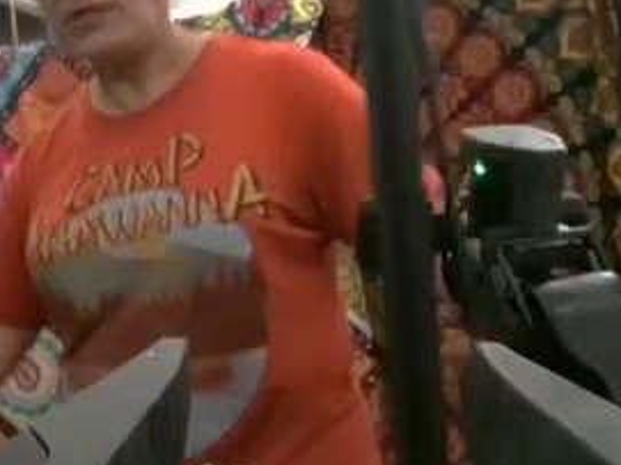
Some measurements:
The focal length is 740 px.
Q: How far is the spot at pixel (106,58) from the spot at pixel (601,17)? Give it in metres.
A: 1.59 metres
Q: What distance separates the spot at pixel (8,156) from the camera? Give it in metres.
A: 2.12 metres
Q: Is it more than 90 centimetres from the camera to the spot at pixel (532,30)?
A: yes
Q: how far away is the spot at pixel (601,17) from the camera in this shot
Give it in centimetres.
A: 198 centimetres
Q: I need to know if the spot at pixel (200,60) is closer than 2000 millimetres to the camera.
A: yes
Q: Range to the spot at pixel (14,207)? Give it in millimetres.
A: 862 millimetres
